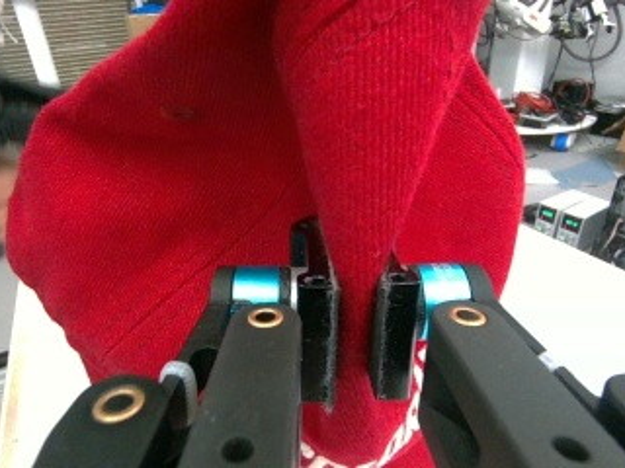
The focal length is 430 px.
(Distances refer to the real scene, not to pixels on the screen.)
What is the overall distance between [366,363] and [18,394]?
353 millimetres

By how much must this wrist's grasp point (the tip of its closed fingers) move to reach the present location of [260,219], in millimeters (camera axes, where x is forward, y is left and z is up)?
(24, 21, 11)

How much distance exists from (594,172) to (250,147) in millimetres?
2735

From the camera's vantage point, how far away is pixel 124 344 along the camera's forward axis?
14.4 centimetres

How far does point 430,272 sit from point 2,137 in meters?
0.238

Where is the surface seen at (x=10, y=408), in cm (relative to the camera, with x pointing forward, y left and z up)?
(31.6, 23.3, -13.5)

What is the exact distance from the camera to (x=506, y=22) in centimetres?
260.0

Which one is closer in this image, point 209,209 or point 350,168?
point 350,168

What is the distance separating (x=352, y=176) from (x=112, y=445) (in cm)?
5.9

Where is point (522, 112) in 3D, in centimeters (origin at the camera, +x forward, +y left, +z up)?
(274.5, -133.3, 77.7)

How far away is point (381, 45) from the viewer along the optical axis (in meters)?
0.074

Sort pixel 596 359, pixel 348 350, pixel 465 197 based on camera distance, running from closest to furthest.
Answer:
pixel 348 350
pixel 465 197
pixel 596 359

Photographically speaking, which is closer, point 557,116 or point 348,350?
point 348,350

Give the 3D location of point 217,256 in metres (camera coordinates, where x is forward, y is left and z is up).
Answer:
(0.141, 0.032, -0.007)

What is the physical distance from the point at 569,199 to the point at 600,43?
1919 mm

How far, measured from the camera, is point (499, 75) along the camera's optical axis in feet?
9.335

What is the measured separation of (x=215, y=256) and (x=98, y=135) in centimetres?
5.1

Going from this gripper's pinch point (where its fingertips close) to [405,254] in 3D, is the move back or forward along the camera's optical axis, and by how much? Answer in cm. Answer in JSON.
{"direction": "forward", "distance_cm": 2.3}

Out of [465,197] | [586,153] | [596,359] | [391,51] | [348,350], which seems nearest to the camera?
[391,51]

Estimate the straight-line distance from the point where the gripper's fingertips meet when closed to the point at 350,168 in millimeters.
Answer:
35

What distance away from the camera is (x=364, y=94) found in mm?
77

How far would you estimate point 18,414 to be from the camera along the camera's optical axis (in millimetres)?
311

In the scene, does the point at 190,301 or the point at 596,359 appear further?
the point at 596,359

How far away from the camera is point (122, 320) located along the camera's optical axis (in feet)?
0.470

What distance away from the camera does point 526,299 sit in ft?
1.343

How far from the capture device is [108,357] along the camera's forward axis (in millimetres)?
147

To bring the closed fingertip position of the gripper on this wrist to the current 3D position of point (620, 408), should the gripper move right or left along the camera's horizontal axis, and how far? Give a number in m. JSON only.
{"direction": "right", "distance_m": 0.035}
